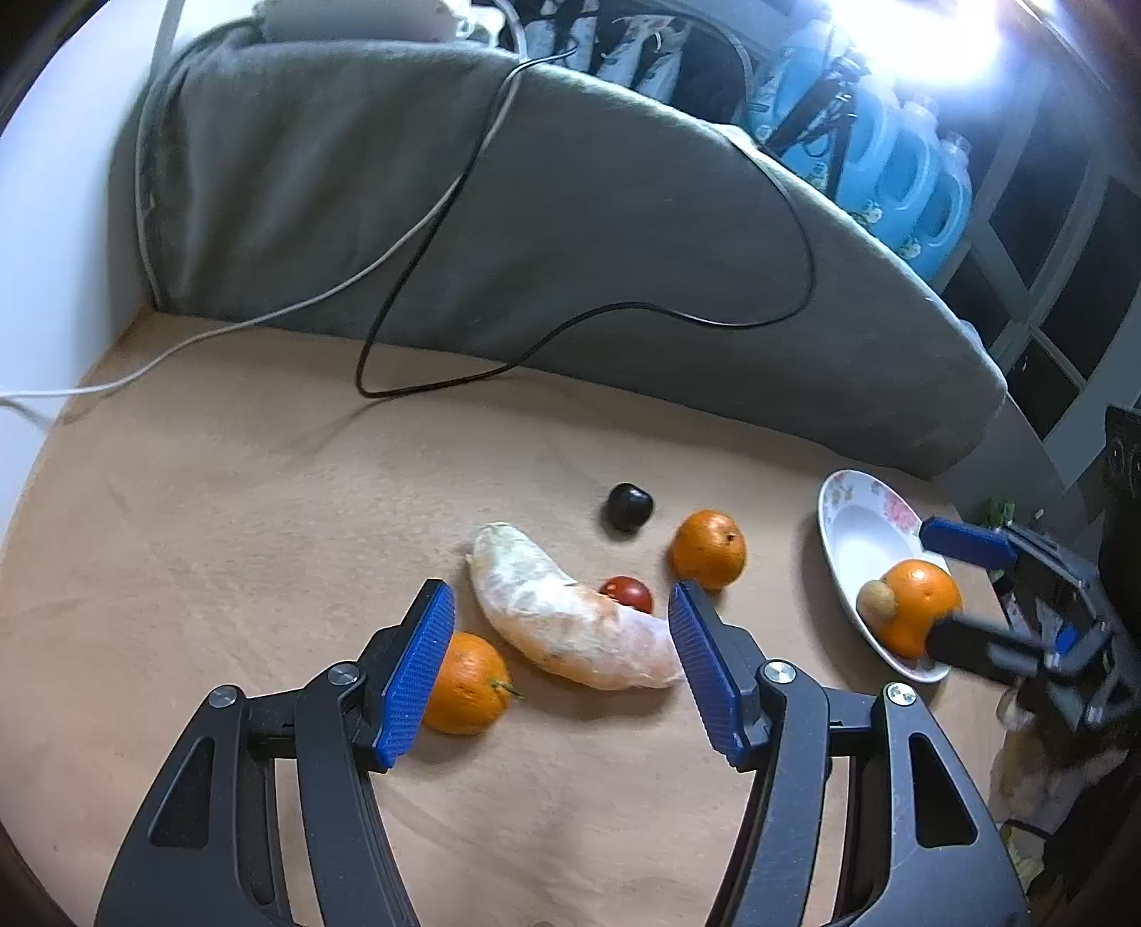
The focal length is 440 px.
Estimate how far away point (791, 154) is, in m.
0.323
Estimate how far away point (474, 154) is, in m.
0.167
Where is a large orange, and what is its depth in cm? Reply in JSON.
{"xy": [473, 690], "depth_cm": 12.7}
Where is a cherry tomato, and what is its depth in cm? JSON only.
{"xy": [624, 590], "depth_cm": 18.1}
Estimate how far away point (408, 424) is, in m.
0.223
